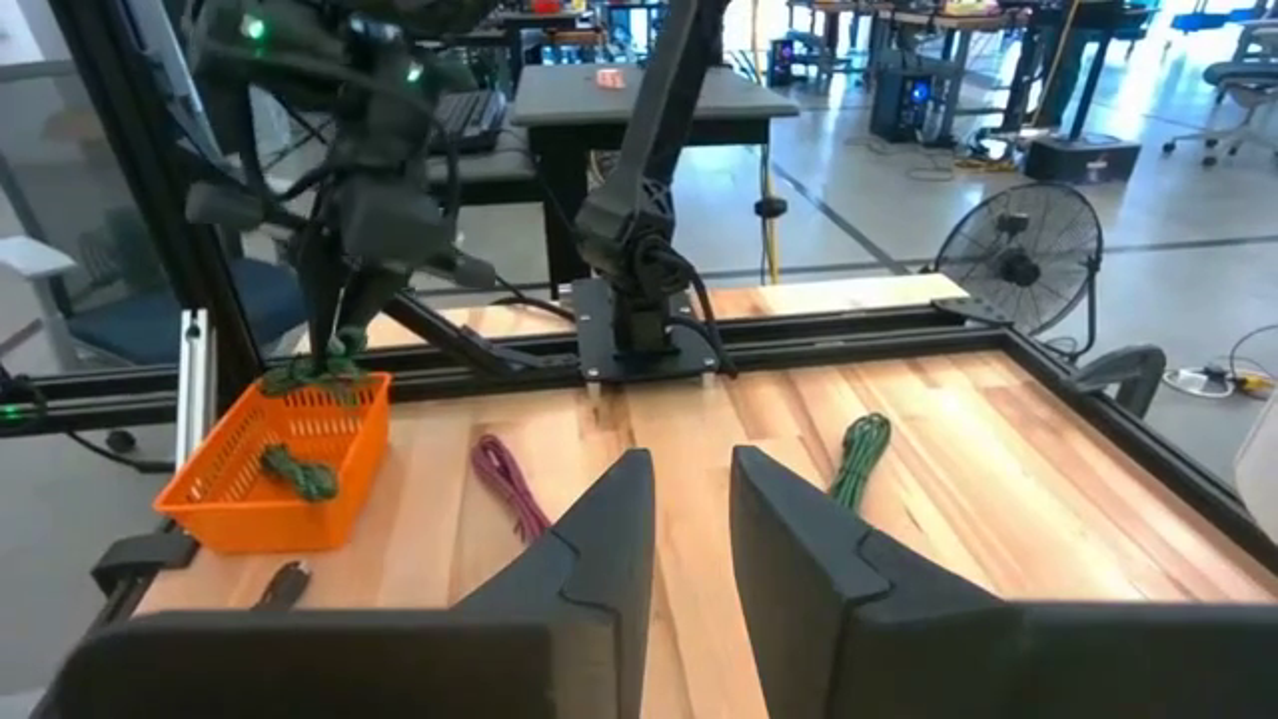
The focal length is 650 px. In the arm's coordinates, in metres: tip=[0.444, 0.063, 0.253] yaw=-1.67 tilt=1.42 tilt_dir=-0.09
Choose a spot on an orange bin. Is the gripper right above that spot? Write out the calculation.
Orange bin: at (242, 510)
Where the gripper would land: below the image
Gap right in the image ≈ -0.266 m
Gap up in the image ≈ 0.224 m
Image right, in the arm's axes = (cos(yaw), sin(yaw)) = (cos(-1.67), sin(-1.67)) = (-0.099, -0.995)
Image up, in the arm's axes = (-sin(yaw), cos(yaw)) = (0.995, -0.099)
Move = gap right × image right + gap up × image up = -0.266 × (-0.099, -0.995) + 0.224 × (0.995, -0.099) = (0.249, 0.242) m
Goal = tip + move = (0.444, 0.063) + (0.249, 0.242) = (0.693, 0.305) m
Distance to move = √(0.249² + 0.242²) = 0.347 m
Lined up (within 0.02 m)? 0.347 ≥ 0.02, so no
